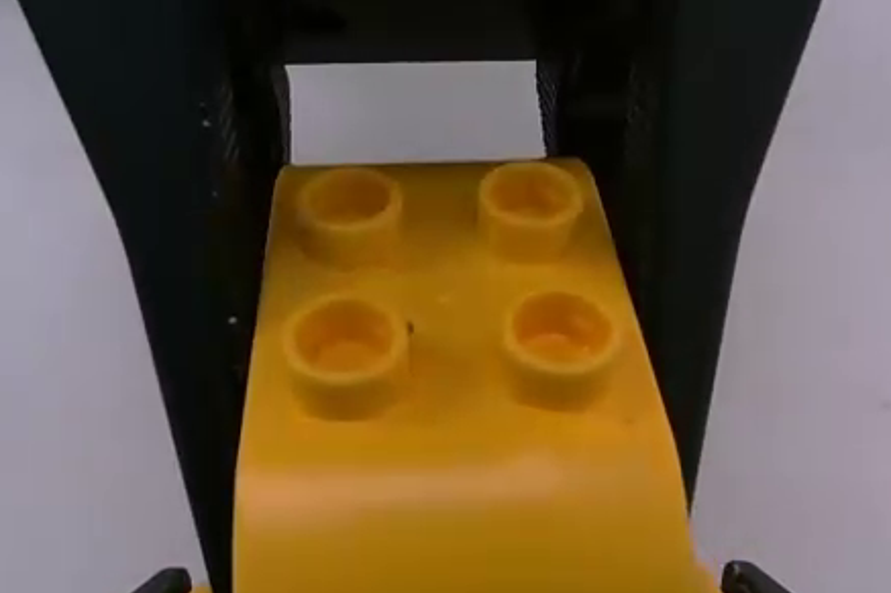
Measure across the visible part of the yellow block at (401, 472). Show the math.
True span: about 3.4 cm
Opposite edges: (238, 477), (678, 464)
Span in pixels = sqrt((678 - 238)^2 + (477 - 464)^2) = 440 px
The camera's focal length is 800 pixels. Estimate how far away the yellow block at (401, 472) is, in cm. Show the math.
Depth = focal length * true span / span in pixels = 800 * 3.4 / 440 = 6.2 cm
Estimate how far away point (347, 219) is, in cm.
7.7
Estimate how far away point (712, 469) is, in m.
0.12
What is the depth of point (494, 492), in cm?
6.0
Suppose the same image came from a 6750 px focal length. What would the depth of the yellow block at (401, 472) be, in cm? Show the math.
Depth = focal length * true span / span in pixels = 6750 * 3.4 / 440 = 52.2 cm
